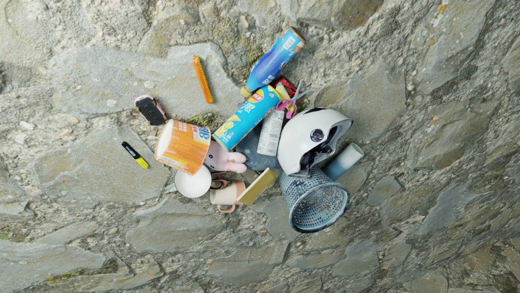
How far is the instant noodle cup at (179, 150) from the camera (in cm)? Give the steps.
Opposite edges: (158, 138), (206, 154)
True size across the view ≈ 14.4 cm
Size in pixels = √((206 - 158)² + (154 - 138)²) = 51 px
Focal length ≈ 370 px
Depth = focal length · true size / size in pixels = 370 · 14.4 / 51 = 104.5 cm
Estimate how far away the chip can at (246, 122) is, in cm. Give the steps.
Opposite edges: (220, 144), (275, 89)
True size across the view ≈ 21.9 cm
Size in pixels = √((275 - 220)² + (144 - 89)²) = 78 px
Depth = focal length · true size / size in pixels = 370 · 21.9 / 78 = 103.9 cm
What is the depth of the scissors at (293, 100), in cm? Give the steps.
Opposite edges: (276, 108), (302, 82)
True size across the view ≈ 10.5 cm
Size in pixels = √((302 - 276)² + (108 - 82)²) = 37 px
Depth = focal length · true size / size in pixels = 370 · 10.5 / 37 = 105.0 cm
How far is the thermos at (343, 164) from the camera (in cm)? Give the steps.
Opposite edges: (327, 176), (359, 146)
True size across the view ≈ 16.2 cm
Size in pixels = √((359 - 327)² + (176 - 146)²) = 44 px
Depth = focal length · true size / size in pixels = 370 · 16.2 / 44 = 136.2 cm
